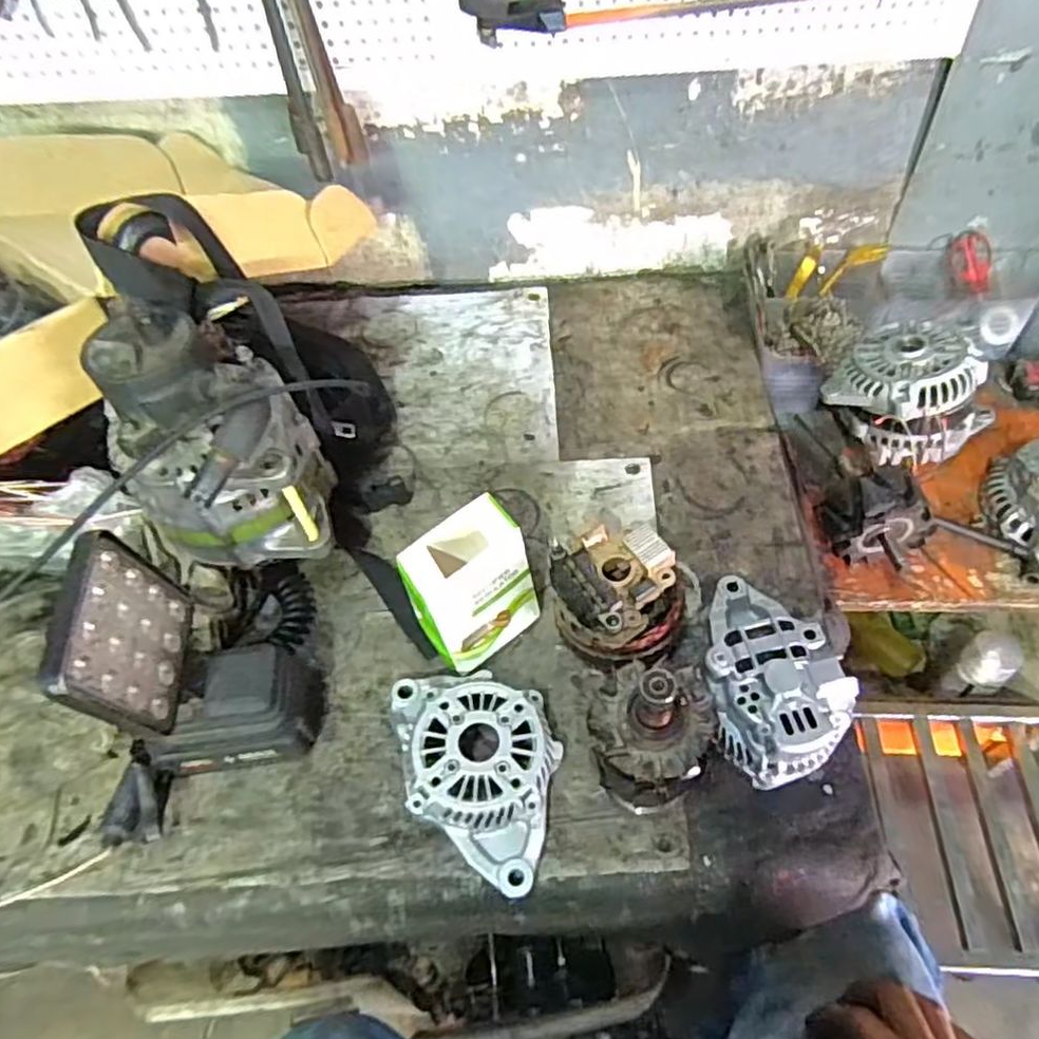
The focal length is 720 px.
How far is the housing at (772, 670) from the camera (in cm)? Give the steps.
Endpoints: (760, 591), (760, 791)
Real span ≈ 16.2 cm
Span in pixels = 791 − 591 = 200 px
Distance = focal length × real span ÷ span in pixels = 720 × 16.2 ÷ 200 = 58.3 cm
